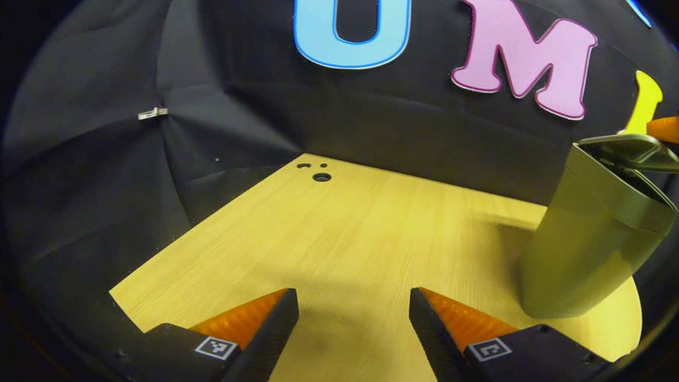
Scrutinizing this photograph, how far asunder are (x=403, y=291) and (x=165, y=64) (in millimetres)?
917

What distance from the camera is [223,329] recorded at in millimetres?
92

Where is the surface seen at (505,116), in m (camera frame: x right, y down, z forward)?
(0.390, -0.199, 0.440)

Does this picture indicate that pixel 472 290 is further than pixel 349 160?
No

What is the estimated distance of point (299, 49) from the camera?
0.519 metres

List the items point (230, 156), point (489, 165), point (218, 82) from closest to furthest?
point (489, 165)
point (218, 82)
point (230, 156)

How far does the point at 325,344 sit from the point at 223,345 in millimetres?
242

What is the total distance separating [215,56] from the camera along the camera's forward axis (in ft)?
1.930

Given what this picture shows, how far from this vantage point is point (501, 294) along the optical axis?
1.017 ft

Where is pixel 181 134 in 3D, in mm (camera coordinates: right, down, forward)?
(-518, -206, 640)

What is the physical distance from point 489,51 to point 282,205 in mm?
623

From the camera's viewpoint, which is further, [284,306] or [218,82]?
[218,82]

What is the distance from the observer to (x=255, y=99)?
67.0cm

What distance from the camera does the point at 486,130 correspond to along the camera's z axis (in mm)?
488

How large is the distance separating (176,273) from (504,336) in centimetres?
45.1

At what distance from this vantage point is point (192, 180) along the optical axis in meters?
0.718

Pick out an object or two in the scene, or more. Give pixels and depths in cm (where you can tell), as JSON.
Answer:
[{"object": "worktop", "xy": [349, 233], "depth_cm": 46.9}, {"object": "garbage bin", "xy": [593, 233]}]

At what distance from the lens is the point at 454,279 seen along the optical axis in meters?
0.358
